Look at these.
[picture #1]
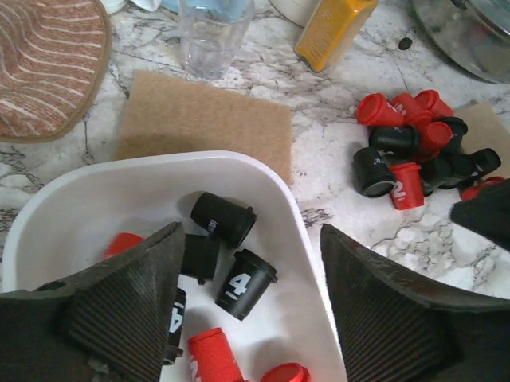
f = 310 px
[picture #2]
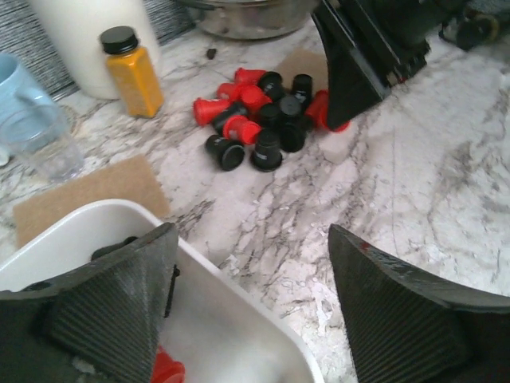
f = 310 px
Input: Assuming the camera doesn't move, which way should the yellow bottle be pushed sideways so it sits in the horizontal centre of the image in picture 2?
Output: right
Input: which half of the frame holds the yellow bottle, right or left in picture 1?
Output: right
